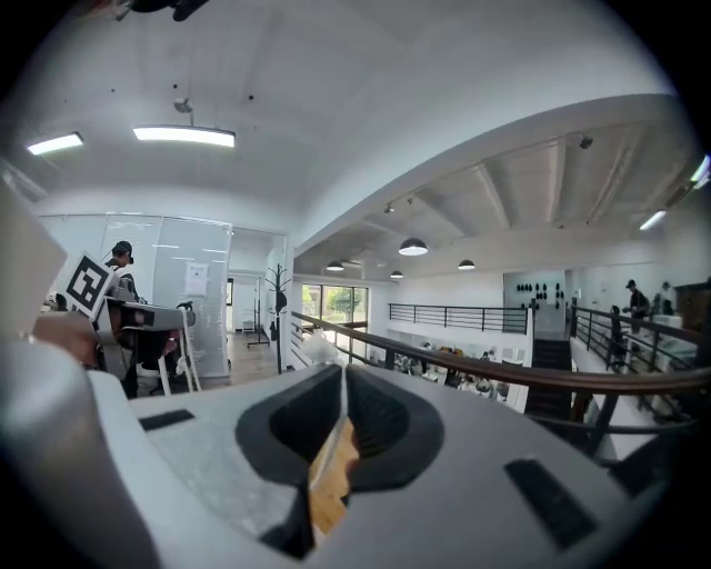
The offset in depth of the point at (442, 250) relative to the point at (337, 167) is 4.49 m.
Between the point at (490, 281) and the point at (461, 185), the one closer to the camera is the point at (461, 185).
A straight line from the point at (222, 383) to the point at (490, 281) would be 7.94 m long.
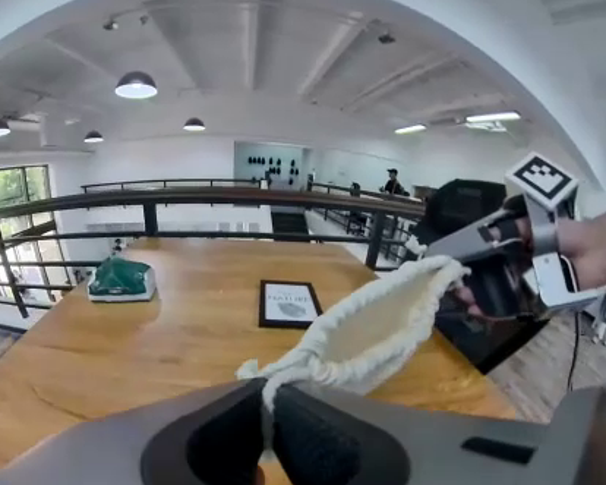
Between the point at (227, 139) and the point at (173, 263), the one closer to the camera is the point at (173, 263).
A straight line from the point at (390, 112) to the point at (283, 84) would be 3.19 m long.
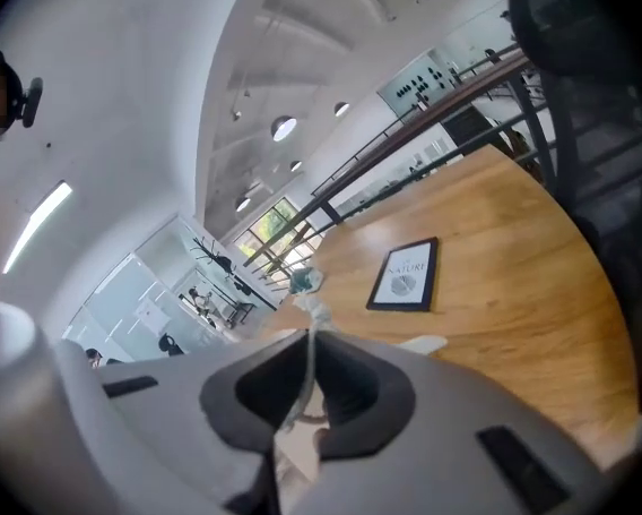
Between the point at (301, 153) and the point at (190, 237), the one closer to the camera is the point at (190, 237).
A straight line from the point at (410, 317) to the point at (301, 153) would be 8.30 m long.
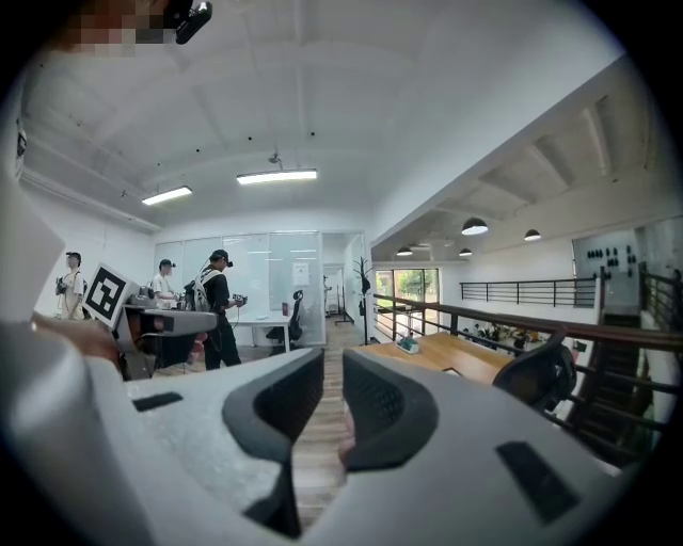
Between the point at (398, 207) and the point at (268, 273), the one closer to the camera is the point at (398, 207).
A straight line from the point at (268, 273) to the point at (248, 198) would be 1.75 m long.
